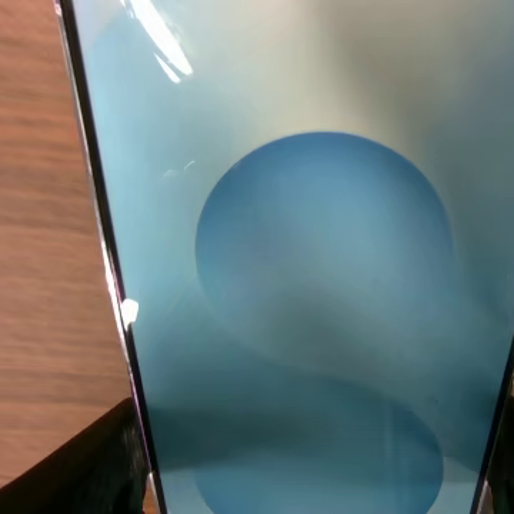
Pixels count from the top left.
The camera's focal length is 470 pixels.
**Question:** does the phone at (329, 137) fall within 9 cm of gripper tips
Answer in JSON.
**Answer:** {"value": true}

